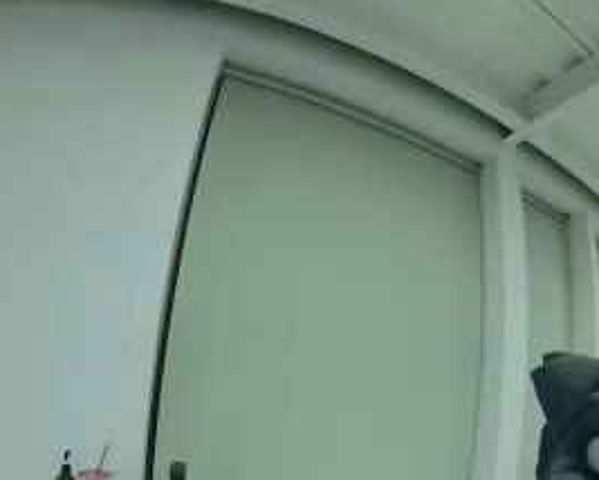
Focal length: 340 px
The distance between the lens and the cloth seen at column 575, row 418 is 0.14 metres.
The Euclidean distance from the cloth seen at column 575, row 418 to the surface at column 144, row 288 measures 1.05 metres.
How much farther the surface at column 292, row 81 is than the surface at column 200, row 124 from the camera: 0.34 metres.
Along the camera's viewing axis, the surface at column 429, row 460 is 1.25 metres out.
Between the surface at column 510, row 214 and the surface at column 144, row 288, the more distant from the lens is the surface at column 510, row 214.
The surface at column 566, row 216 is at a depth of 2.16 metres.
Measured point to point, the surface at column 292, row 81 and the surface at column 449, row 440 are 1.84 metres apart.
